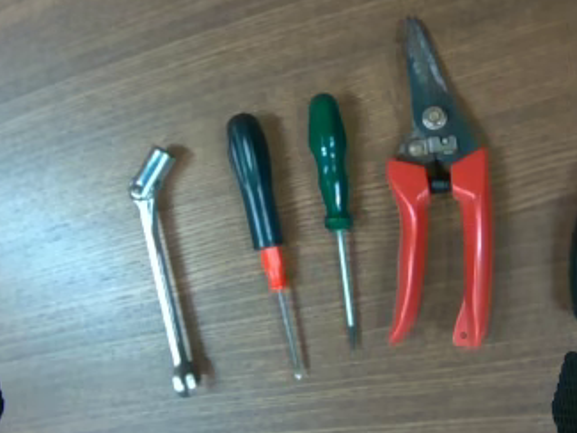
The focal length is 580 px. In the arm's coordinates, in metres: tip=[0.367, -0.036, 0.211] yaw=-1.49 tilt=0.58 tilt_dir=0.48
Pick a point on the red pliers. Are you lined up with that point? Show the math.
Red pliers: at (437, 165)
Where the gripper would land: (381, 270)
Gap right in the image ~ 0.030 m
Gap up in the image ~ 0.056 m
Image right, in the arm's axes = (cos(yaw), sin(yaw)) = (cos(-1.49), sin(-1.49)) = (0.081, -0.997)
Image up, in the arm's axes = (-sin(yaw), cos(yaw)) = (0.997, 0.081)
Move = gap right * image right + gap up * image up = 0.030 * (0.081, -0.997) + 0.056 * (0.997, 0.081) = (0.058, -0.025) m
New position = tip + move = (0.367, -0.036) + (0.058, -0.025) = (0.425, -0.061) m
Distance to move = sqrt(0.058**2 + (-0.025)**2) = 0.063 m
Lined up (within 0.02 m)? 0.063 >= 0.02, so no
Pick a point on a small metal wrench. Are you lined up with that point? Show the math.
Small metal wrench: at (158, 165)
Where the gripper would land: (381, 270)
Gap right in the image ~ -0.128 m
Gap up in the image ~ 0.058 m
Image right, in the arm's axes = (cos(yaw), sin(yaw)) = (cos(-1.49), sin(-1.49)) = (0.081, -0.997)
Image up, in the arm's axes = (-sin(yaw), cos(yaw)) = (0.997, 0.081)
Move = gap right * image right + gap up * image up = -0.128 * (0.081, -0.997) + 0.058 * (0.997, 0.081) = (0.047, 0.132) m
New position = tip + move = (0.367, -0.036) + (0.047, 0.132) = (0.414, 0.096) m
Distance to move = sqrt(0.047**2 + 0.132**2) = 0.140 m
Lined up (within 0.02 m)? 0.140 >= 0.02, so no
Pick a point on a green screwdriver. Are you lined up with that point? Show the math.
Green screwdriver: at (327, 130)
Where the gripper would land: (381, 270)
Gap right in the image ~ -0.027 m
Gap up in the image ~ 0.075 m
Image right, in the arm's axes = (cos(yaw), sin(yaw)) = (cos(-1.49), sin(-1.49)) = (0.081, -0.997)
Image up, in the arm's axes = (-sin(yaw), cos(yaw)) = (0.997, 0.081)
Move = gap right * image right + gap up * image up = -0.027 * (0.081, -0.997) + 0.075 * (0.997, 0.081) = (0.073, 0.033) m
New position = tip + move = (0.367, -0.036) + (0.073, 0.033) = (0.440, -0.003) m
Distance to move = sqrt(0.073**2 + 0.033**2) = 0.080 m
Lined up (within 0.02 m)? 0.080 >= 0.02, so no
